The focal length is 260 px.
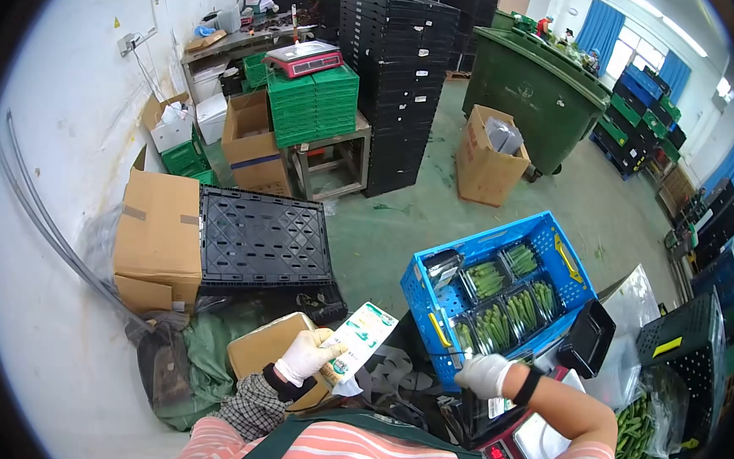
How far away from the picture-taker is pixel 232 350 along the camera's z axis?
27.15 inches

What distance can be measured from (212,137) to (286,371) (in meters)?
2.353

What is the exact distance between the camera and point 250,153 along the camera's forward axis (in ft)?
3.997

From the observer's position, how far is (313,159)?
6.381 ft

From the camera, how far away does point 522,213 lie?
1831mm

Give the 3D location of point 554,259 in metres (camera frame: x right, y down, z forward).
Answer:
(0.735, 0.119, 0.818)

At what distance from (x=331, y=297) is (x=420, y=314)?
63.0 centimetres

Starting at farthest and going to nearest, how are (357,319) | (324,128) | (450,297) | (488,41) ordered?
(488,41)
(324,128)
(450,297)
(357,319)

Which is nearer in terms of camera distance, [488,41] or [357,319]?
[357,319]

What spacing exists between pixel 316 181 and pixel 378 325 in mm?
1509

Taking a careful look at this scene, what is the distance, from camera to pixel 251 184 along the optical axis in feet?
4.309

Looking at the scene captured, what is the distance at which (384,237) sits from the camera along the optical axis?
1.604 metres

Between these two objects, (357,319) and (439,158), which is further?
(439,158)

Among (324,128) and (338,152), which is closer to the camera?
(324,128)

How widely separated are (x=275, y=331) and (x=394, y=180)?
4.168 feet

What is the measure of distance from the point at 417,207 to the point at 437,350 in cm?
123.8

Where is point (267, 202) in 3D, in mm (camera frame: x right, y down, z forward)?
(-418, -112, 1025)

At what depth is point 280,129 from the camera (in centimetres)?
106.5

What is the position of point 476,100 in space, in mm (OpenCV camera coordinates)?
(983, -1171, 1981)

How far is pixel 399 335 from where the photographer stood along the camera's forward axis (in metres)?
1.268

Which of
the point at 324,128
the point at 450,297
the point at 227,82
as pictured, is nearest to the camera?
the point at 450,297

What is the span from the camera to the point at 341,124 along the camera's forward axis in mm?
1183

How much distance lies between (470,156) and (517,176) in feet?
1.183
